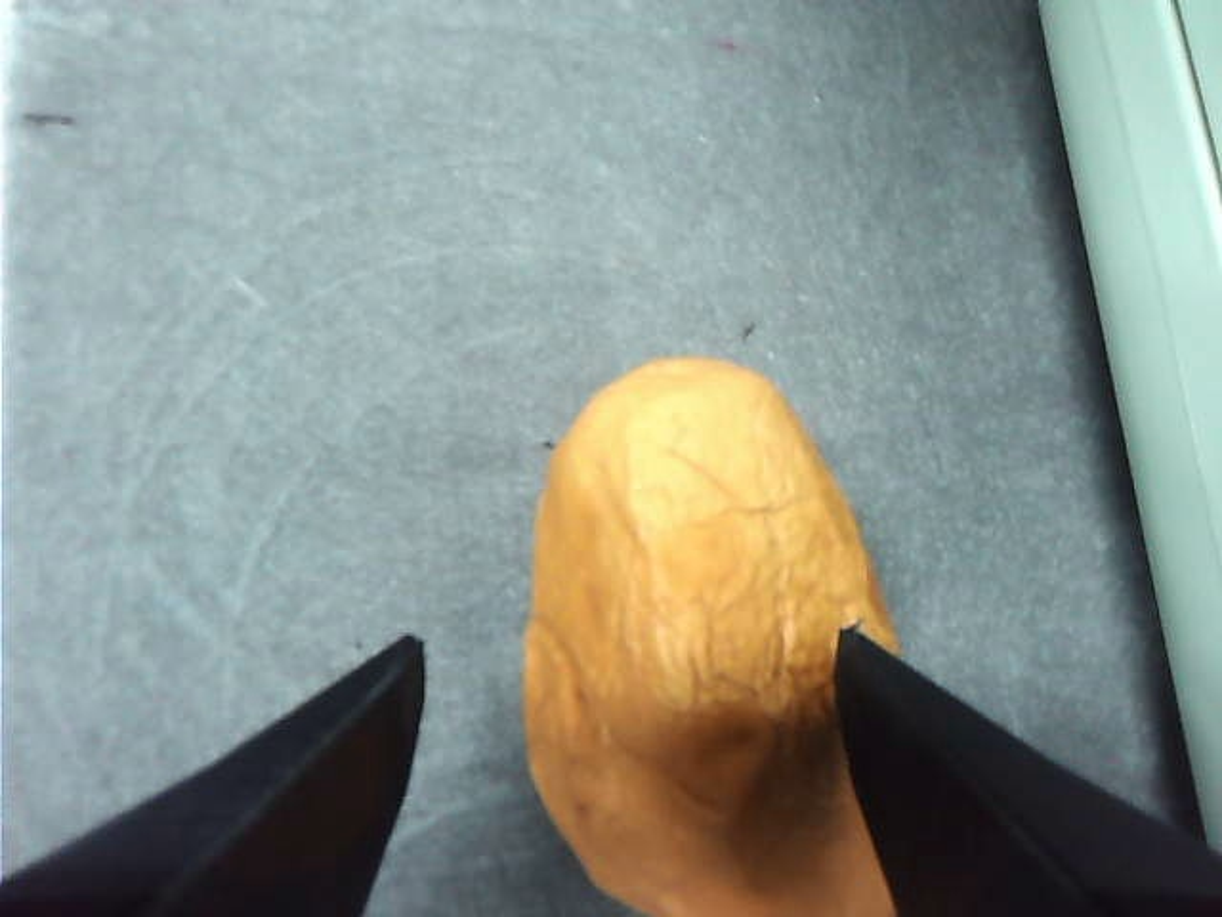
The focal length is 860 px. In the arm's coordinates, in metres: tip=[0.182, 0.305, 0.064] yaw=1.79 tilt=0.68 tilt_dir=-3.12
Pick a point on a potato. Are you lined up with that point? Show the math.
Potato: at (688, 575)
Going straight down, the gripper lands at: (633, 662)
Gap right in the picture ≈ 0.006 m
Gap up in the picture ≈ 0.011 m
Picture right, in the arm's axes = (cos(yaw), sin(yaw)) = (cos(1.79), sin(1.79)) = (-0.217, 0.976)
Picture up, in the arm's axes = (-sin(yaw), cos(yaw)) = (-0.976, -0.217)
Move = gap right * picture right + gap up * picture up = 0.006 * (-0.217, 0.976) + 0.011 * (-0.976, -0.217) = (-0.012, 0.003) m
Target = tip + move = (0.182, 0.305) + (-0.012, 0.003) = (0.170, 0.308) m
Length of the move = sqrt((-0.012)^2 + 0.003^2) = 0.012 m
Lined up (within 0.02 m)? 0.012 < 0.02, so yes
